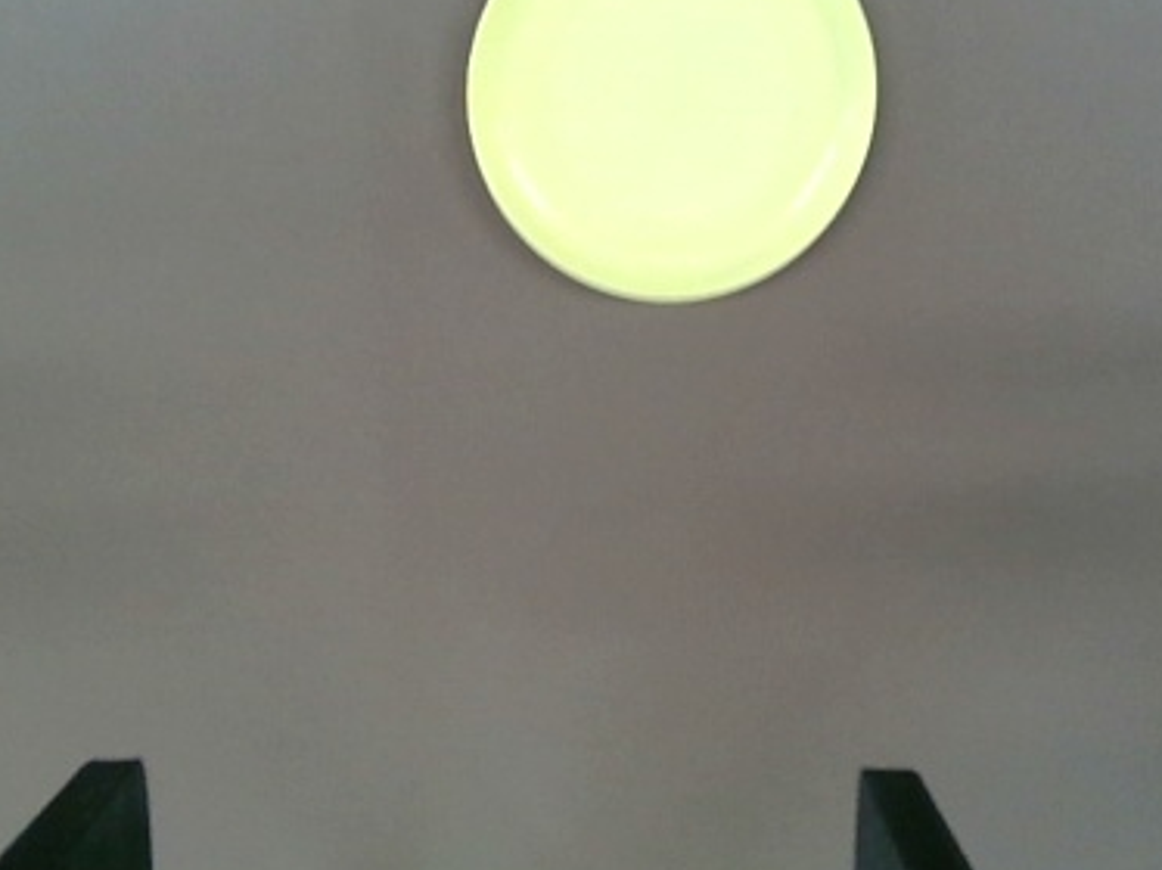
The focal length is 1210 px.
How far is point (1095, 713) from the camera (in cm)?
63.0
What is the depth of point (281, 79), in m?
0.556
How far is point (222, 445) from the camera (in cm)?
60.1
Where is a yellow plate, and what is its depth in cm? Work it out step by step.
Position in the image: (672, 69)
Opposite edges: (467, 90), (874, 90)
Apparent span = 874 - 467 = 407 px
Actual span ≈ 18.3 cm
Depth = focal length × actual span / apparent span = 1210 × 18.3 / 407 = 54.4 cm
